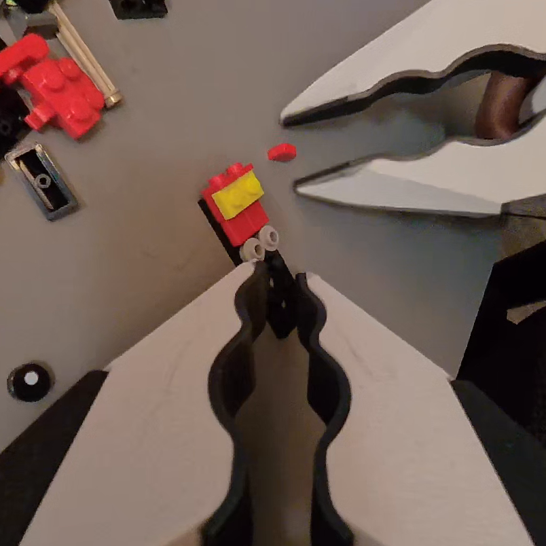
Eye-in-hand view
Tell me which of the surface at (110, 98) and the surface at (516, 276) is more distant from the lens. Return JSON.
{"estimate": "surface at (516, 276)"}

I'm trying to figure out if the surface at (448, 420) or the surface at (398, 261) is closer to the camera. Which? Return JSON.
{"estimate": "surface at (448, 420)"}

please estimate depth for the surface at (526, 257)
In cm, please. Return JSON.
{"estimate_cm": 45.1}

